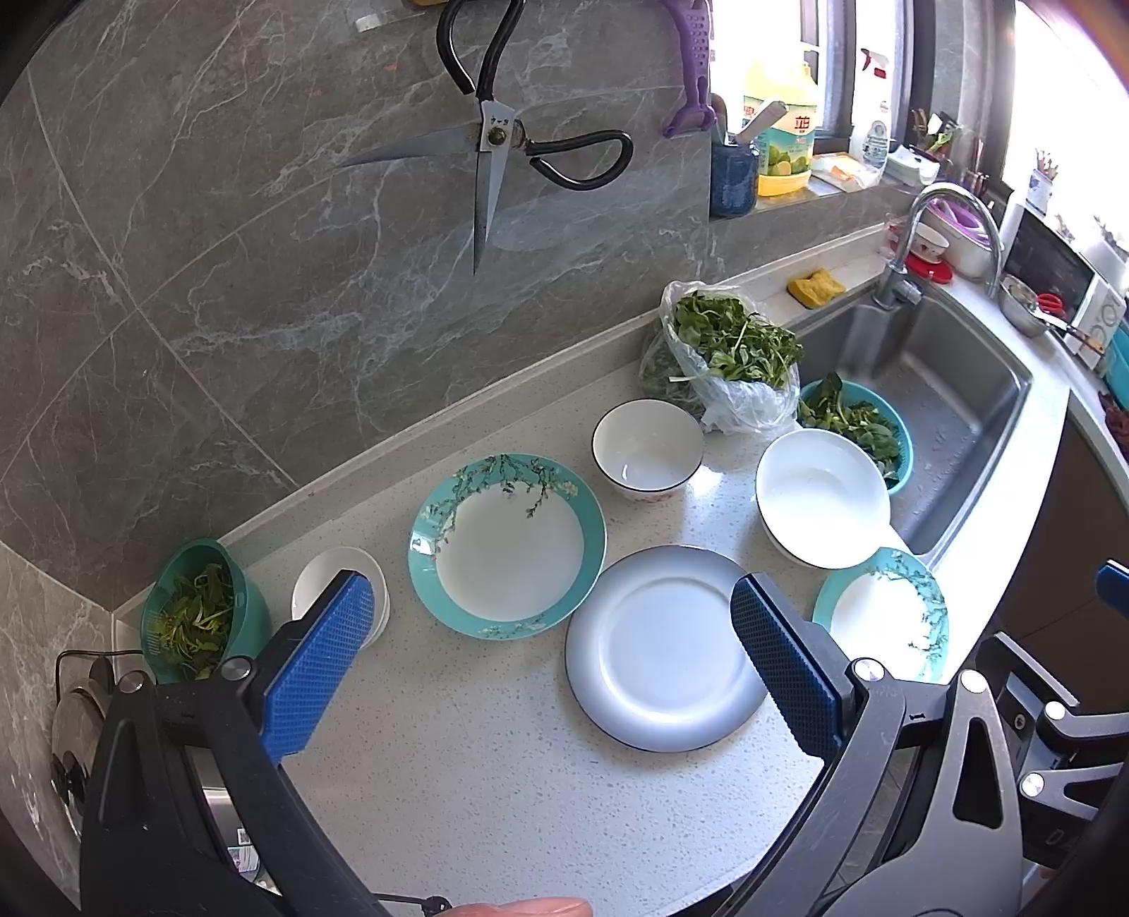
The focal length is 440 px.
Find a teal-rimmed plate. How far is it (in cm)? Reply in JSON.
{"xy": [507, 542], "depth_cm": 55.4}
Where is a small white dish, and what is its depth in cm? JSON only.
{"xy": [660, 670], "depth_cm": 44.8}
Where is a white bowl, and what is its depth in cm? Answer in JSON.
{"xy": [820, 492], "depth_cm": 52.2}
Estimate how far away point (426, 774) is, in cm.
40.2
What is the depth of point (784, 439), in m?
0.518
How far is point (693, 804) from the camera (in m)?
0.355
